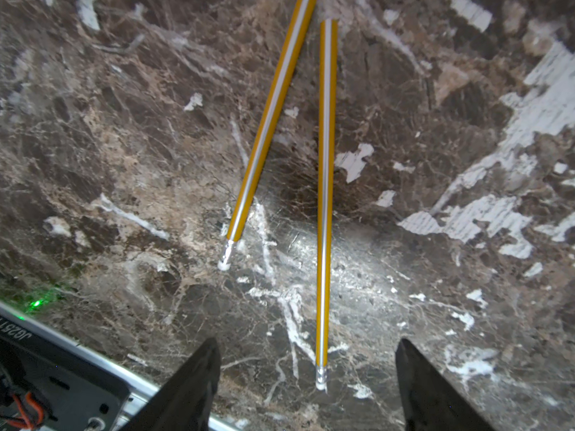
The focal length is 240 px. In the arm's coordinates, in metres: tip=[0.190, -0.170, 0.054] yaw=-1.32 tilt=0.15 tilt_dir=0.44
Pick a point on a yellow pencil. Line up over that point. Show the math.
Yellow pencil: pixel (234, 235)
Spot straight below the gripper: (309, 281)
Gap right in the image ≈ -0.039 m
Gap up in the image ≈ 0.029 m
Image right, in the arm's axes = (cos(yaw), sin(yaw)) = (cos(-1.32), sin(-1.32)) = (0.248, -0.969)
Image up, in the arm's axes = (-sin(yaw), cos(yaw)) = (0.969, 0.248)
Move = gap right × image right + gap up × image up = -0.039 × (0.248, -0.969) + 0.029 × (0.969, 0.248) = (0.018, 0.045) m
Goal = tip + move = (0.190, -0.170) + (0.018, 0.045) = (0.208, -0.125) m
Distance to move = √(0.018² + 0.045²) = 0.048 m
Lined up already (within 0.02 m)? 0.048 ≥ 0.02, so no
